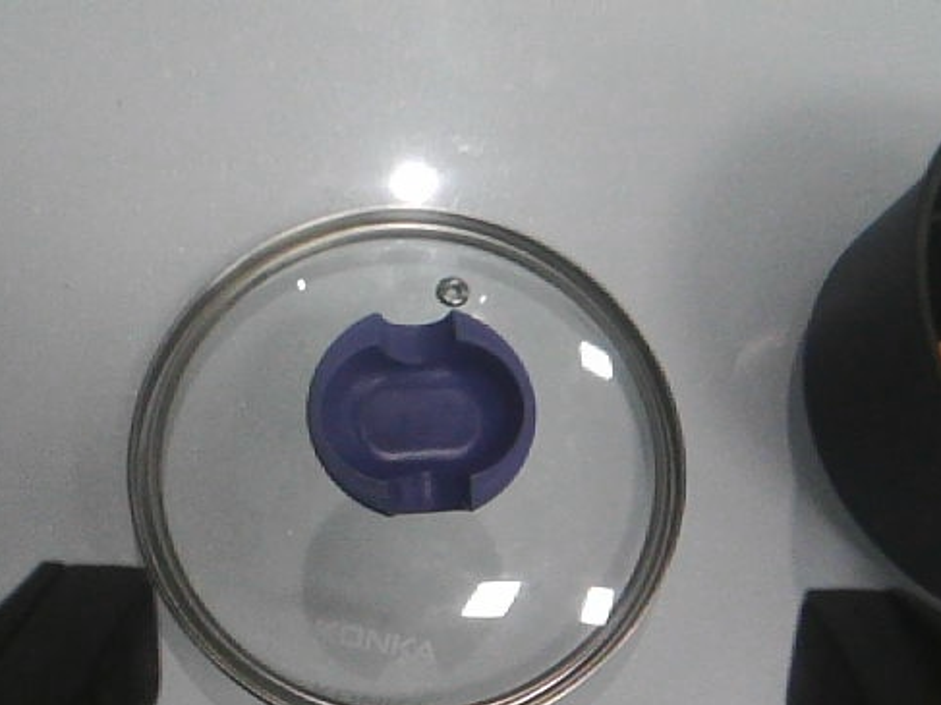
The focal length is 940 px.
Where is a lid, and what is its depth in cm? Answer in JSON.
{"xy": [408, 458], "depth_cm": 25.4}
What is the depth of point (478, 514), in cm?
30.6
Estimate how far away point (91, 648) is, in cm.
8.9
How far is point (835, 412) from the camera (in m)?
0.30
